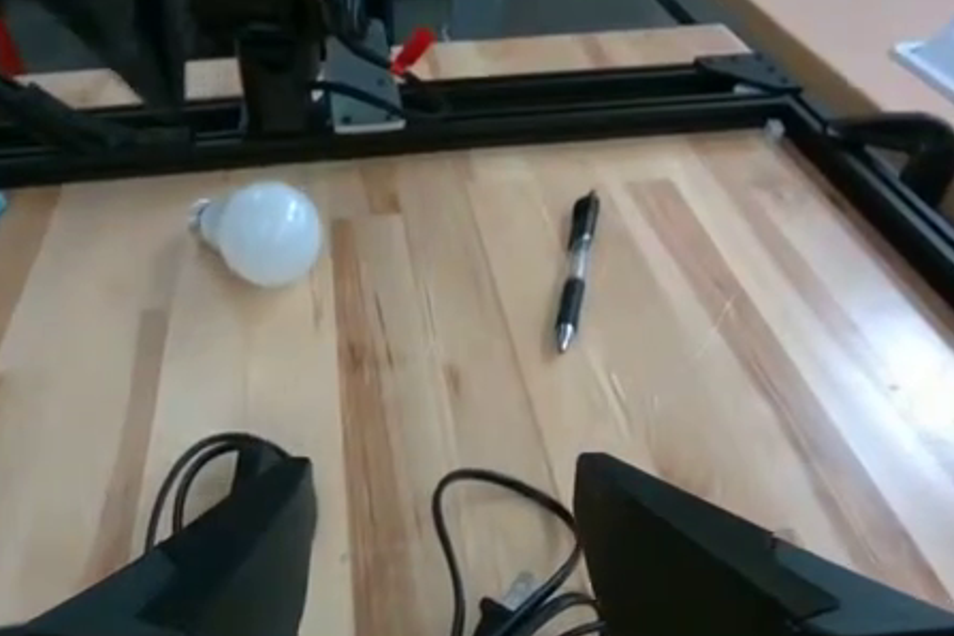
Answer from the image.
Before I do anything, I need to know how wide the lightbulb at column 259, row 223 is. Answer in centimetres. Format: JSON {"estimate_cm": 5.9}
